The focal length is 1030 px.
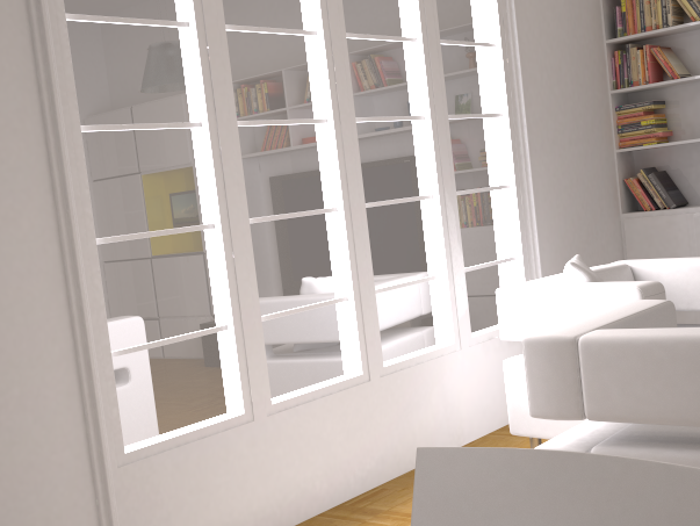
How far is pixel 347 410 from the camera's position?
4.64m

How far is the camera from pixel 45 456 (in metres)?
3.35

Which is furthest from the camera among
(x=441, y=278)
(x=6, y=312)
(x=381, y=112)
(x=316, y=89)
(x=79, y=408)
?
(x=441, y=278)

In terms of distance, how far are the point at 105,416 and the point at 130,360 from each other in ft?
0.83

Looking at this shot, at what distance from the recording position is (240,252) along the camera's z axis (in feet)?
13.6

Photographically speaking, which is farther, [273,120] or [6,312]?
[273,120]

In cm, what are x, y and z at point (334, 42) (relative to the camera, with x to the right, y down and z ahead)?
(-7, -100, 471)

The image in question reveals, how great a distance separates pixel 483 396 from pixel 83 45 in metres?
2.96

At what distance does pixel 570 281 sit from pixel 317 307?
1188 millimetres

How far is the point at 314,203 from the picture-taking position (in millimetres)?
4611

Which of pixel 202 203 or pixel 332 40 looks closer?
pixel 202 203

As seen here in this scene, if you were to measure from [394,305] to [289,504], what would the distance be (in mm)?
1196

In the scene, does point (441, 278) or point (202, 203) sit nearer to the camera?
point (202, 203)

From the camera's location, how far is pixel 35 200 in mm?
3377

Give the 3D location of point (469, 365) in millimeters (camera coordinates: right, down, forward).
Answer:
(624, 538, 5473)

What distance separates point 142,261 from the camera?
379cm

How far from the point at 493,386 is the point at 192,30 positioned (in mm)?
2662

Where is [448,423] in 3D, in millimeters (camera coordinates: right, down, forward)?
(500, 818, 5289)

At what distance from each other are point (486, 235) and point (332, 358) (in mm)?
1513

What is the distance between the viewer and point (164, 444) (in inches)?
149

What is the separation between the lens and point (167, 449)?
12.4ft

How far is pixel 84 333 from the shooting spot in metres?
3.47

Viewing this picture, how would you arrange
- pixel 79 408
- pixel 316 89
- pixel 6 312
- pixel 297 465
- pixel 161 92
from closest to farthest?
1. pixel 6 312
2. pixel 79 408
3. pixel 161 92
4. pixel 297 465
5. pixel 316 89
